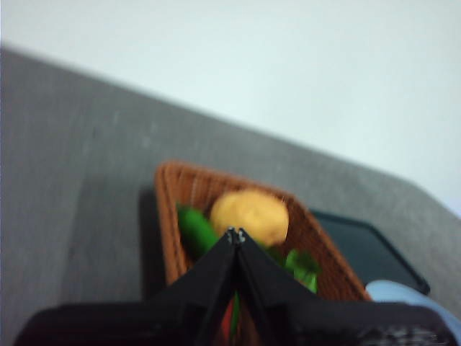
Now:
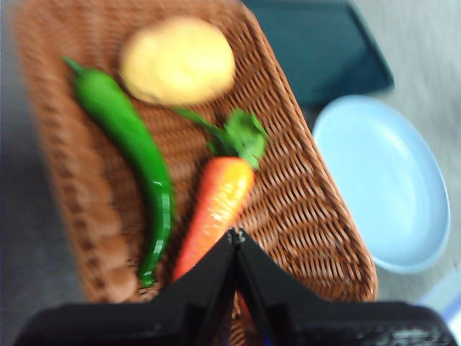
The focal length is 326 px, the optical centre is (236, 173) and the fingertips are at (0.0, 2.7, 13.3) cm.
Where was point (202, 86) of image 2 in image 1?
[265, 227]
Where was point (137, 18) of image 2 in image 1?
[225, 189]
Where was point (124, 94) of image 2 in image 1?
[210, 226]
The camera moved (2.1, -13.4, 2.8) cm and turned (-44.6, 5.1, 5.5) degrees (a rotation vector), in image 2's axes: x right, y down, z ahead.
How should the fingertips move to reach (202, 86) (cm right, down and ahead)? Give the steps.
Same point in image 1: (265, 227)
Lens distortion: small
With the camera's turn undone = (265, 227) rotated by (44.6, -5.1, -5.5) degrees = (229, -59)
Disparity in y = -59 − 86 = -145 px
Pixels from centre = -59 − 173 = -232 px
Depth = (focal length × move down − pixels from centre × move ahead) ÷ disparity = (326 × (-13.4) − (-232) × 2.8) ÷ (-145) = (-4368.4 − (-649.6)) ÷ (-145) = -3718.8 ÷ (-145) = 25.6 cm
Right of the camera = (x − centre x) × depth ÷ focal length = (202 − 236) × 25.6 ÷ 326 = -2.7 cm
Down from the camera = (y − centre y) × depth ÷ focal length = (86 − 173) × 25.6 ÷ 326 = -6.8 cm
From the fingertips = (right, down, depth) − fingertips = (-2.7, -6.8, 25.6) − (0.0, 2.7, 13.3) = (-2.7, -9.5, 12.3) cm
Would closing now pinch that exact spot? no
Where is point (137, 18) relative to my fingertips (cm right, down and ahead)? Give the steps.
Same point in image 1: (225, 189)
Lens distortion: small
With the camera's turn undone = (225, 189) rotated by (44.6, -5.1, -5.5) degrees = (172, -116)
Disparity in y = -116 − 18 = -134 px
Pixels from centre = -116 − 173 = -289 px
Depth = (focal length × move down − pixels from centre × move ahead) ÷ disparity = (326 × (-13.4) − (-289) × 2.8) ÷ (-134) = (-4368.4 − (-809.2)) ÷ (-134) = -3559.2 ÷ (-134) = 26.6 cm
Right of the camera ≈ -7.9 cm
Down from the camera ≈ -12.5 cm
From the fingertips = (right, down, depth) − fingertips = (-7.9, -12.5, 26.6) − (0.0, 2.7, 13.3) = (-7.9, -15.2, 13.3) cm
Would closing now pinch that exact spot? no
